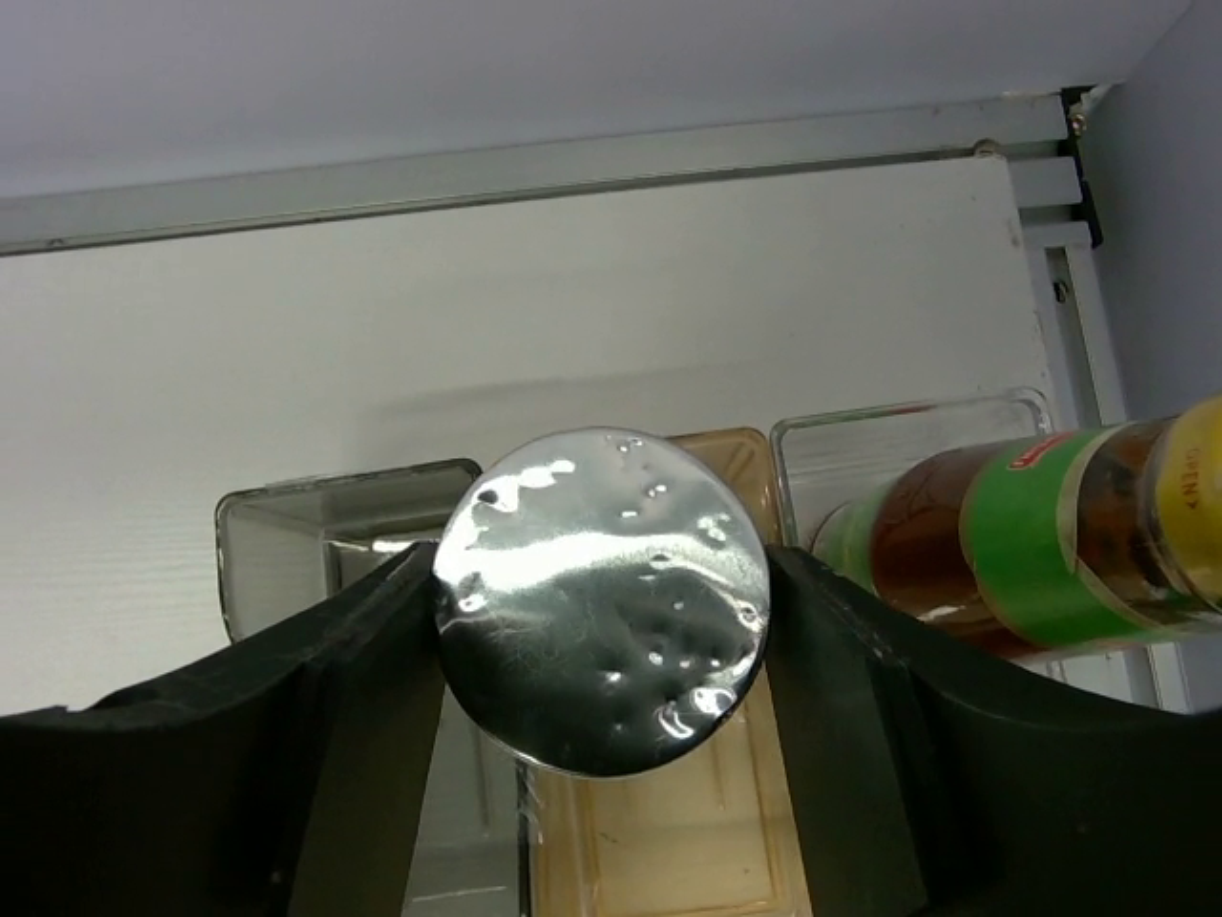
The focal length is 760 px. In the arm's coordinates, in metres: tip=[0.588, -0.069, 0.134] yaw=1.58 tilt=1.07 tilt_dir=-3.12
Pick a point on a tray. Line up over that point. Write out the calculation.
Tray: pixel (325, 545)
Going straight down, the gripper lands at: (604, 560)
Gap right in the picture ~ -0.108 m
Gap up in the picture ~ 0.015 m
Picture right, in the arm's axes = (cos(yaw), sin(yaw)) = (cos(1.58), sin(1.58)) = (-0.009, 1.000)
Picture up, in the arm's axes = (-sin(yaw), cos(yaw)) = (-1.000, -0.009)
Move = gap right * picture right + gap up * picture up = -0.108 * (-0.009, 1.000) + 0.015 * (-1.000, -0.009) = (-0.014, -0.108) m
Target = tip + move = (0.588, -0.069) + (-0.014, -0.108) = (0.574, -0.177) m
Distance to move = sqrt((-0.014)**2 + (-0.108)**2) = 0.109 m
Lined up already (within 0.02 m)? 0.109 >= 0.02, so no
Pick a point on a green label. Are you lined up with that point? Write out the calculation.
Green label: pixel (1012, 545)
Going straight down, the gripper lands at: (604, 560)
Gap right in the picture ~ 0.072 m
Gap up in the picture ~ 0.000 m
Picture right, in the arm's axes = (cos(yaw), sin(yaw)) = (cos(1.58), sin(1.58)) = (-0.009, 1.000)
Picture up, in the arm's axes = (-sin(yaw), cos(yaw)) = (-1.000, -0.009)
Move = gap right * picture right + gap up * picture up = 0.072 * (-0.009, 1.000) + 0.000 * (-1.000, -0.009) = (-0.001, 0.072) m
Target = tip + move = (0.588, -0.069) + (-0.001, 0.072) = (0.587, 0.003) m
Distance to move = sqrt((-0.001)**2 + 0.072**2) = 0.072 m
Lined up (within 0.02 m)? 0.072 >= 0.02, so no
